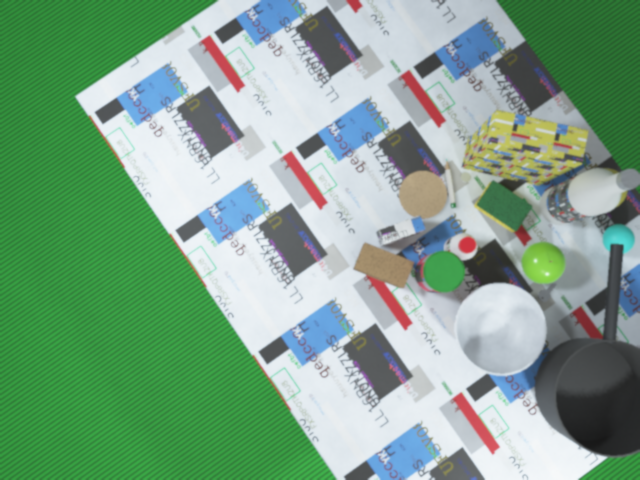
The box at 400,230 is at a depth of 1.2 m.
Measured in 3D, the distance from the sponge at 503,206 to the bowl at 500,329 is 0.2 m.
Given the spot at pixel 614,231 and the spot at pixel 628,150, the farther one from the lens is the spot at pixel 628,150.
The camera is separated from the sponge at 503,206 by 1.3 m.
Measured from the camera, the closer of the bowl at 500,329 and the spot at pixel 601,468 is the bowl at 500,329.
